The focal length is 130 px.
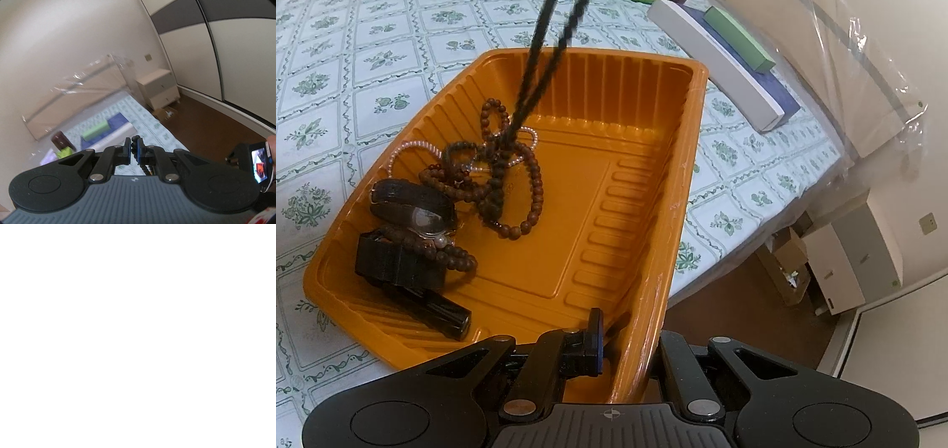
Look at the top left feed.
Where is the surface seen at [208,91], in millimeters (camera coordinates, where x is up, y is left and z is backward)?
(199, -823, -1259)

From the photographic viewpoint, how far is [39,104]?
52.85 inches

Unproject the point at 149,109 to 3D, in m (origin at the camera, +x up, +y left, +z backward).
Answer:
(-0.001, -0.194, -1.662)

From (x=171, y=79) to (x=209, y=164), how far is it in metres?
1.515

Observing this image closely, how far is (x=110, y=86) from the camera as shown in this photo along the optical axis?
60.11 inches

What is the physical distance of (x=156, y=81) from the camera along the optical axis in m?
1.433

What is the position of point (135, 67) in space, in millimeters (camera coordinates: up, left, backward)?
(550, -5, -1621)

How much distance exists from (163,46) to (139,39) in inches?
13.79

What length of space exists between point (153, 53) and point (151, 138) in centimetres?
135.4

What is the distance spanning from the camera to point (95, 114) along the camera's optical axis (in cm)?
126.5

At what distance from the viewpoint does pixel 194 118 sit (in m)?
1.311

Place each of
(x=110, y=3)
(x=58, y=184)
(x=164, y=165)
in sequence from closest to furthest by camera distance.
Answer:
(x=58, y=184) < (x=164, y=165) < (x=110, y=3)

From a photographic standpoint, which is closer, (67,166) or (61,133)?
(67,166)

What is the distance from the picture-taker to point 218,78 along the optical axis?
101.6 centimetres

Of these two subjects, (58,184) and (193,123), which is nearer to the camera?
(58,184)

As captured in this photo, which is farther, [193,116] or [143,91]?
[143,91]

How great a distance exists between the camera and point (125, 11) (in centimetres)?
131.4

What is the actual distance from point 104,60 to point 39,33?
0.992m

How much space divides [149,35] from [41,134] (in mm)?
2025

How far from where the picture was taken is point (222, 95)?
42.41 inches

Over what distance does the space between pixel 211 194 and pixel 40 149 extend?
64.72 inches

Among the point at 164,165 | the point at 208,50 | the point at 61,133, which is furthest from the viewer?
the point at 208,50

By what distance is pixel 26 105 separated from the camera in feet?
4.237
